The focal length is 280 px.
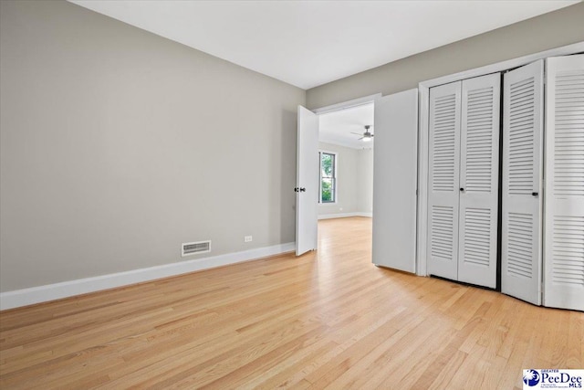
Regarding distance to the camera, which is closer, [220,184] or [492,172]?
[492,172]

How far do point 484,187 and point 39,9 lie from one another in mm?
4517

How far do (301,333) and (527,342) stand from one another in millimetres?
1521

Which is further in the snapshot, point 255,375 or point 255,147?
point 255,147

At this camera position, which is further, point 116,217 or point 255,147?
point 255,147

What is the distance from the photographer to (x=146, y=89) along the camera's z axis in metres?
3.04

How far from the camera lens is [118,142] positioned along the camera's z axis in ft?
9.37

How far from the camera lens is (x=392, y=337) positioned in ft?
6.27

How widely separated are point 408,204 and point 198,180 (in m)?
2.63

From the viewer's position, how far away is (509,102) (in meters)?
2.72

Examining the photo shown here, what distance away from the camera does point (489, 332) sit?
78.2 inches

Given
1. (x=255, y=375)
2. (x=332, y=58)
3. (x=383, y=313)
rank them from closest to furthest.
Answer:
1. (x=255, y=375)
2. (x=383, y=313)
3. (x=332, y=58)

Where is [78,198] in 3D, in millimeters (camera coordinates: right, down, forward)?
(-2046, 35, 2633)

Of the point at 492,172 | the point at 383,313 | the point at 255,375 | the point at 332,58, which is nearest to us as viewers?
the point at 255,375

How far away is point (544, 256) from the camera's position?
2.47 m

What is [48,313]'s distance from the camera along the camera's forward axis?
227 centimetres

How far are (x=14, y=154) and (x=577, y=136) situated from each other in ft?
15.8

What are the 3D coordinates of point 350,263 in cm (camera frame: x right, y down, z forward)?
(82, 96, 386)

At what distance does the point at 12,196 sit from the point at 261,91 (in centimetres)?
307

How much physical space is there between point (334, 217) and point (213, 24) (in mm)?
7905

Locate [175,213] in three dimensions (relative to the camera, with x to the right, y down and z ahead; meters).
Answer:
(-1.39, 0.22, 3.28)

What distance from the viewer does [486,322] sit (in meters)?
2.14

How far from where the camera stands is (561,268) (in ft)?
7.91
